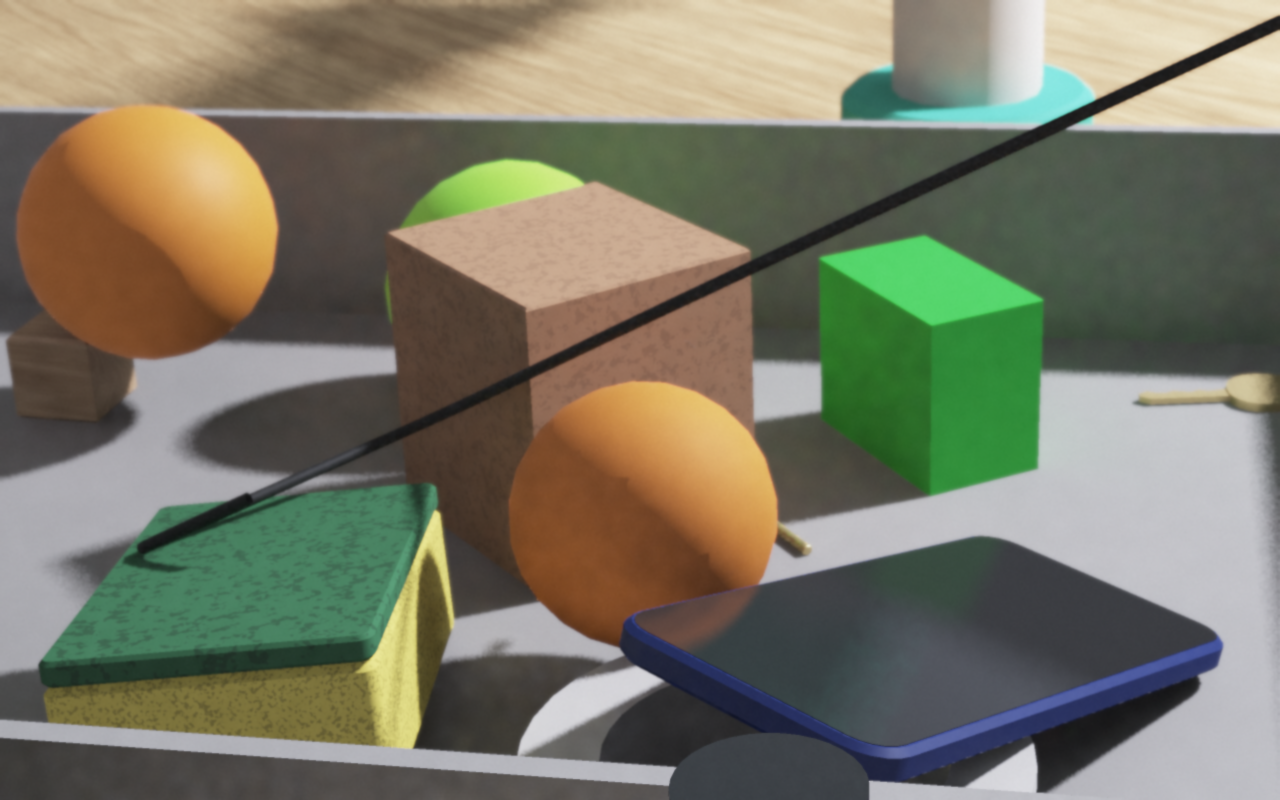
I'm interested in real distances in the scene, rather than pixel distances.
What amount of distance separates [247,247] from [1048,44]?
53.8cm

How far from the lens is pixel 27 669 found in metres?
0.607

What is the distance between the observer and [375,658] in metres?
0.499

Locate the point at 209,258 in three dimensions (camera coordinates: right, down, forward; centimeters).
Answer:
(-12.9, -4.2, 70.6)

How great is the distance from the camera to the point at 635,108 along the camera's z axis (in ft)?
3.485

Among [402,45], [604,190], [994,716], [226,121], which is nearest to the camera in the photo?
[994,716]

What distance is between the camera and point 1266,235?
757 millimetres

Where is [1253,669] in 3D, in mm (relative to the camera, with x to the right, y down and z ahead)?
(151, 66, 582)

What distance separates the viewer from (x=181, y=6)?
1.276 meters

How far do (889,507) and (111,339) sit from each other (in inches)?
9.52

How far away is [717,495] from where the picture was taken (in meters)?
0.545

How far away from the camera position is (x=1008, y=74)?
36.17 inches

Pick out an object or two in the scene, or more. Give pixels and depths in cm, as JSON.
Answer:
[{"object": "phone", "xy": [921, 652], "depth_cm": 52.1}]

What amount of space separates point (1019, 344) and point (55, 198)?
28.7 centimetres

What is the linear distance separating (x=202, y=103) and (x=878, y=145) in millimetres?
436

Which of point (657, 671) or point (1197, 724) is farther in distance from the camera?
point (1197, 724)

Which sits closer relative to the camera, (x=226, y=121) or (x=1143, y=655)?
(x=1143, y=655)

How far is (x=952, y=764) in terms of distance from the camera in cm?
50.4
